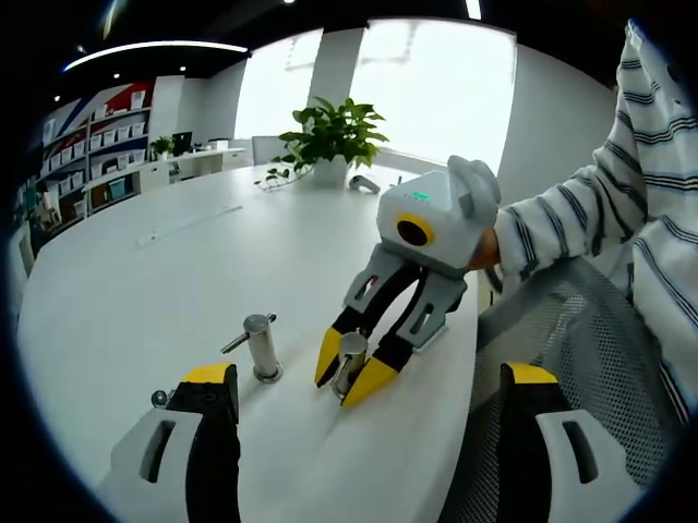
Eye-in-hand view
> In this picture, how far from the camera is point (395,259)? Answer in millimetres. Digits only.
194
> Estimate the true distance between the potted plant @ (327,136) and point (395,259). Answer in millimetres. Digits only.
761
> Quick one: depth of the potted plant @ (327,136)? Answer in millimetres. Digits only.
760
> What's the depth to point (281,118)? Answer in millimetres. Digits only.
2831
